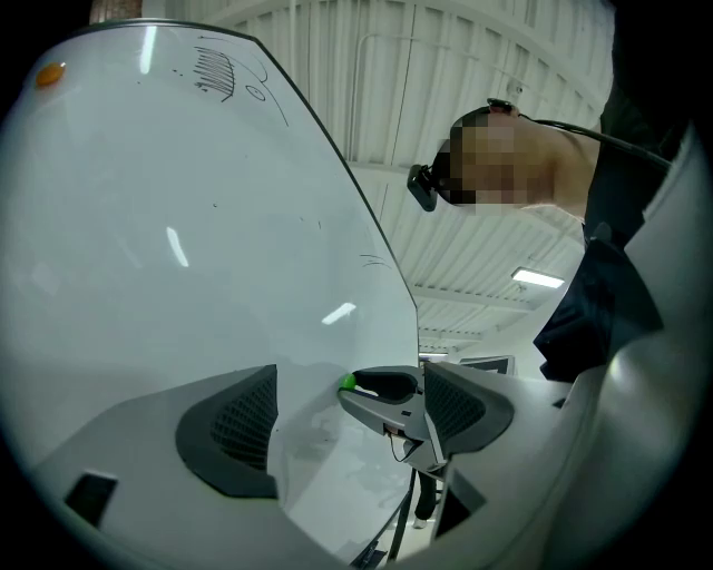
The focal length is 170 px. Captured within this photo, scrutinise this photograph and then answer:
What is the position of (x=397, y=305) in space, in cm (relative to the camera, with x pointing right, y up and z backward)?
(13.5, -7.1, -54.4)

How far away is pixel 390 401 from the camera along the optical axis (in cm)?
15.8

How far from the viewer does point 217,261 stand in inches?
4.14

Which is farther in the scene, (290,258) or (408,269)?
(408,269)

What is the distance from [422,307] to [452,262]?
1.252 metres

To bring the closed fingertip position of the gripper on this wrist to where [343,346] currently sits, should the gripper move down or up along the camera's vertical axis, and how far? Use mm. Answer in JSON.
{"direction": "down", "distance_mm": 36}

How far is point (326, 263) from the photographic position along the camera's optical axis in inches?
9.25

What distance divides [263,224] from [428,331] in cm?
459.6

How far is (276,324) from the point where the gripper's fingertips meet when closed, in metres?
0.089

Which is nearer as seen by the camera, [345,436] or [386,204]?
[345,436]

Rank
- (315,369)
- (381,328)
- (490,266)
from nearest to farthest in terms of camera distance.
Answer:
(315,369), (381,328), (490,266)

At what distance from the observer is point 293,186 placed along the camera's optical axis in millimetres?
196

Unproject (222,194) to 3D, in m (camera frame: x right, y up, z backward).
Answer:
(-0.114, 0.077, -0.111)

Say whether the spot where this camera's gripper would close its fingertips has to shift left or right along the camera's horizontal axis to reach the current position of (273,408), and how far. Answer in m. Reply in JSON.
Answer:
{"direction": "left", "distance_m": 0.050}

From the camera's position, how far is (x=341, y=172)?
13.69 inches

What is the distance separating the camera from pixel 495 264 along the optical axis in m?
2.029

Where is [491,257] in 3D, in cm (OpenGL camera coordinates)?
(188.1, 37.0, -195.0)

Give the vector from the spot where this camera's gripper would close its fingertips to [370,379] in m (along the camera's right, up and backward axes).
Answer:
(0.012, -0.083, -0.112)

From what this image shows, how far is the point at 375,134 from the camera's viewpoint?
3.657ft

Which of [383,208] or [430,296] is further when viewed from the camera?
[430,296]

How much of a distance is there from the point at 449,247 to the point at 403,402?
222.7cm

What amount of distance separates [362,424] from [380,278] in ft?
1.076

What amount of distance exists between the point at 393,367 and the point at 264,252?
225 millimetres

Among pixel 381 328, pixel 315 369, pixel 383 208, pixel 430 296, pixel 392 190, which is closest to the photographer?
pixel 315 369

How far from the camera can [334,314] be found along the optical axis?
8.97 inches

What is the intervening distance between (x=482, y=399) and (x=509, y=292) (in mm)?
3672

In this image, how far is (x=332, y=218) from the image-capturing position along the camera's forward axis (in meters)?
0.273
